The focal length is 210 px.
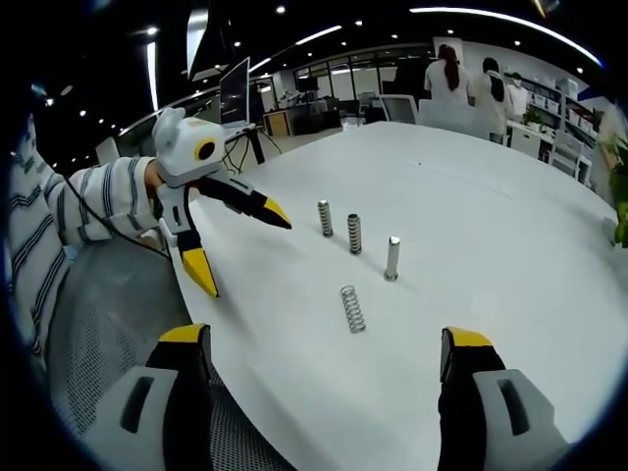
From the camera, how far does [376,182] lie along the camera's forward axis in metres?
0.435

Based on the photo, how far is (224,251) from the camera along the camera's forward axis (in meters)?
0.332

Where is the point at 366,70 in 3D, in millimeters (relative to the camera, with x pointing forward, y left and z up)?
(4265, -1228, 4731)

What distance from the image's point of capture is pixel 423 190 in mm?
379

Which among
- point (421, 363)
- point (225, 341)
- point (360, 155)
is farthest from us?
point (360, 155)

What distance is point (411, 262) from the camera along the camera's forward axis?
0.249 metres

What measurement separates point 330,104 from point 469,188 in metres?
5.619

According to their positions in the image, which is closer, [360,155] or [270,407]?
[270,407]

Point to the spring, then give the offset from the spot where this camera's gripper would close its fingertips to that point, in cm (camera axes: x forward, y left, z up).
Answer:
(351, 308), offset (8.9, -2.8, -1.2)

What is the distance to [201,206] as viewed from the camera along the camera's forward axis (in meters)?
0.513

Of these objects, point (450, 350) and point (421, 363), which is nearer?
point (450, 350)

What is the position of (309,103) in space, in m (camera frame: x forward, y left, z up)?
(4.420, 0.320, 3.435)

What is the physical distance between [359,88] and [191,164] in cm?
622.4

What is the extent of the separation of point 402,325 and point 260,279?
0.617ft

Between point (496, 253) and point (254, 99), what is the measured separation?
6189 mm

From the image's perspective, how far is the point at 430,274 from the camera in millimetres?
230

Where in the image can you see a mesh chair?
[108, 314]

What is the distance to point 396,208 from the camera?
0.345 metres

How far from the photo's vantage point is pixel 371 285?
23.6 cm
